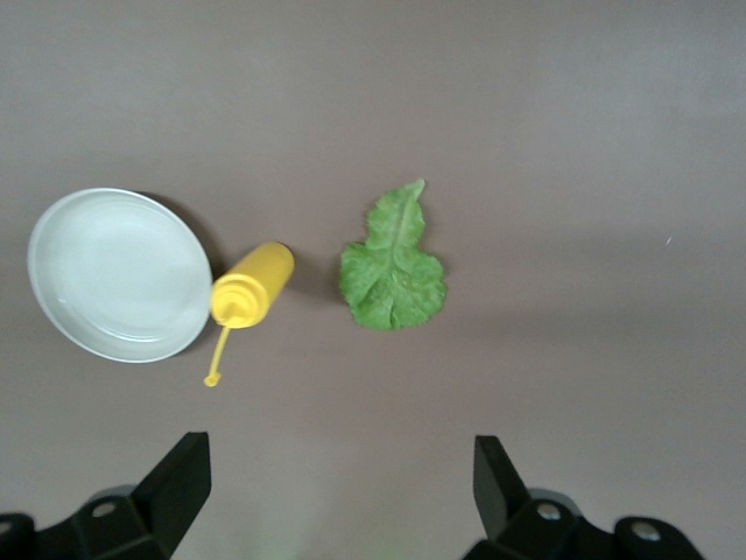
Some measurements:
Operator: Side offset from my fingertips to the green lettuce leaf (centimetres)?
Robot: 3.2cm to the right
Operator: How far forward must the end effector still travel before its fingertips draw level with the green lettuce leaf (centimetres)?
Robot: Approximately 33.5cm
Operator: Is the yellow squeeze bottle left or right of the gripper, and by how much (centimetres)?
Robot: 9.2cm to the left
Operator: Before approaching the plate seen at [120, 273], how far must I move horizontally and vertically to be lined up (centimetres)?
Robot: 27.5cm to the left, then 2.9cm up
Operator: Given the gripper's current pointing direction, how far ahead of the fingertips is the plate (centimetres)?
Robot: Approximately 35.2cm
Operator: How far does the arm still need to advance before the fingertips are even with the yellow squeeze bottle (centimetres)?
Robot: Approximately 20.2cm
